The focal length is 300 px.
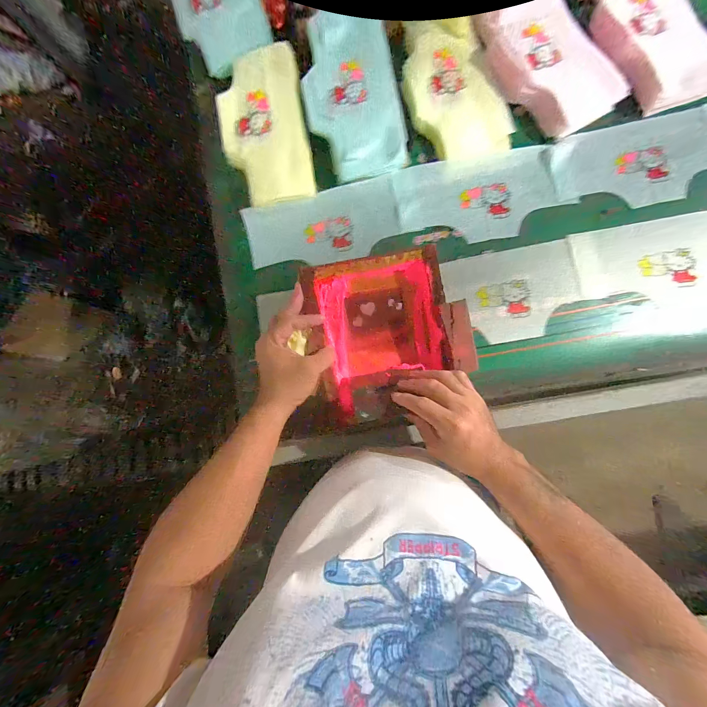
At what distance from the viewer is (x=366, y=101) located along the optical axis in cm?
52.4

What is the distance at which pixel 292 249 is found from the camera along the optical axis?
534mm

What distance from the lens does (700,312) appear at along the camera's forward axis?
1.646 feet

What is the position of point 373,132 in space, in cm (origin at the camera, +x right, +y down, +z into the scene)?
(3.5, -37.8, 51.5)

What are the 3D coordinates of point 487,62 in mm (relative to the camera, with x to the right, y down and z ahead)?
(234, -510, 526)

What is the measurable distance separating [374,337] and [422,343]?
7.8 cm

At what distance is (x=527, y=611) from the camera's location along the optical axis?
0.228 metres

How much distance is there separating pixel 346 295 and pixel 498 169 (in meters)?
0.360

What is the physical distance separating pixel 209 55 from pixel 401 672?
36.35 inches

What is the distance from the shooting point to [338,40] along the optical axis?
1.722 ft

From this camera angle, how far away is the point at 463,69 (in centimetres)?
53.9

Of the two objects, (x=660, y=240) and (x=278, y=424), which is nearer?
(x=278, y=424)

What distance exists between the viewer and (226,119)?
1.734ft

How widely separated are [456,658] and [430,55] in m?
0.815

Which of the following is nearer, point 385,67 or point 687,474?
point 385,67

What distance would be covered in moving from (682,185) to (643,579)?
0.621 m

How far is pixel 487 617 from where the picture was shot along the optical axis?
0.226 metres

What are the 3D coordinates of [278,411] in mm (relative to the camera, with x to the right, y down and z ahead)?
(-96, 75, 383)

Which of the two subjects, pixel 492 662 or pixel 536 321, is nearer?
pixel 492 662

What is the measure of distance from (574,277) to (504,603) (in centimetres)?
48.8

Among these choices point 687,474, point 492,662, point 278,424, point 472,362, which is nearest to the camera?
point 492,662

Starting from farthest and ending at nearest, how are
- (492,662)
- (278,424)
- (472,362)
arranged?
(472,362)
(278,424)
(492,662)

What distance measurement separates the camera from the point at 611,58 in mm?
513
